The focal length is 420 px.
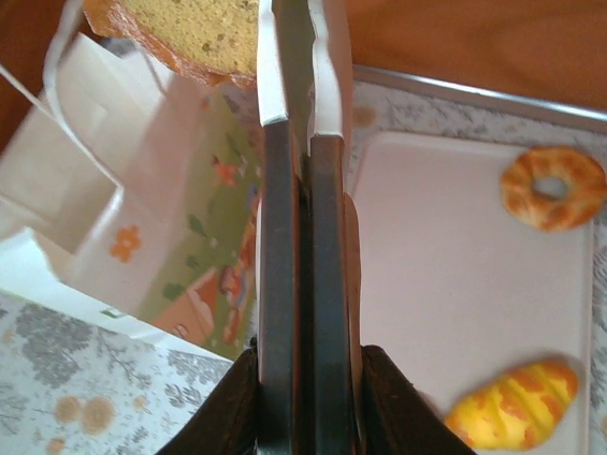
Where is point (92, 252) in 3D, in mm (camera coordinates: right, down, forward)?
(-127, 15, 251)

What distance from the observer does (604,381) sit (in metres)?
0.395

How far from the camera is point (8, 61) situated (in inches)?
26.74

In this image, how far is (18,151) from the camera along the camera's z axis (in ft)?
1.004

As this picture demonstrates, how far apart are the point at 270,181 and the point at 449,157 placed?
48.3 cm

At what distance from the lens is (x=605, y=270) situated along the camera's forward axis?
1.434 ft

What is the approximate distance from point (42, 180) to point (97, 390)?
0.281 m

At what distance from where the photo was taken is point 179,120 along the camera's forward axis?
308 millimetres

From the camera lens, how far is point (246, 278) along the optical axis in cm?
46.3

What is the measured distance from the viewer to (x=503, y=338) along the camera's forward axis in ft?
1.394

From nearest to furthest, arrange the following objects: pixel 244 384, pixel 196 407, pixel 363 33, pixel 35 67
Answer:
1. pixel 244 384
2. pixel 196 407
3. pixel 363 33
4. pixel 35 67

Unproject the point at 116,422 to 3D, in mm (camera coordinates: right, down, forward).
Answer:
(-209, 218, 462)

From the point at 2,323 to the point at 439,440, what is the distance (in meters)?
0.648

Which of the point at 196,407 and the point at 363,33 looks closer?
the point at 196,407

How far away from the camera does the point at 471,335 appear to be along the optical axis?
43.2 cm

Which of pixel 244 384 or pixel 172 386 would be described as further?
pixel 172 386

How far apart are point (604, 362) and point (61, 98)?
1.782ft

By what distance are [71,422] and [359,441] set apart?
51.6 cm

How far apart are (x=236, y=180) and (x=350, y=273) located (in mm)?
341

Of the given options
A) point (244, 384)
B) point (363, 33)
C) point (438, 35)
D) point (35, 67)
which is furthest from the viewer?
point (35, 67)

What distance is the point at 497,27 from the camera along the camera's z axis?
0.500m

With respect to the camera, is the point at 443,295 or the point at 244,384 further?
the point at 443,295

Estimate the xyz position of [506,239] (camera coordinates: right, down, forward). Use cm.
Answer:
(22.7, 1.4, 46.8)
